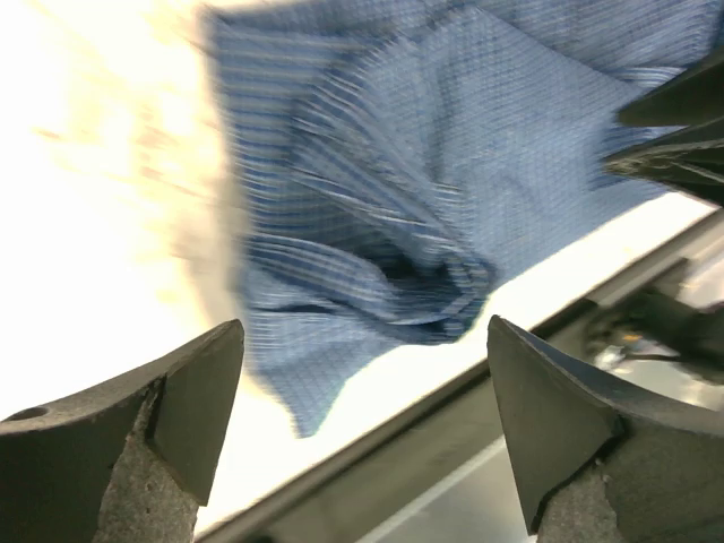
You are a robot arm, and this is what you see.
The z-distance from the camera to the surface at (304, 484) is 386 millimeters.
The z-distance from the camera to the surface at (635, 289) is 529 millimeters.
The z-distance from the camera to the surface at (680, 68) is 379 millimeters.
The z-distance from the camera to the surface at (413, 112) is 272 millimeters.
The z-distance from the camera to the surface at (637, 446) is 66 millimeters.
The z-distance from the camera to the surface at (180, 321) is 264 millimeters.
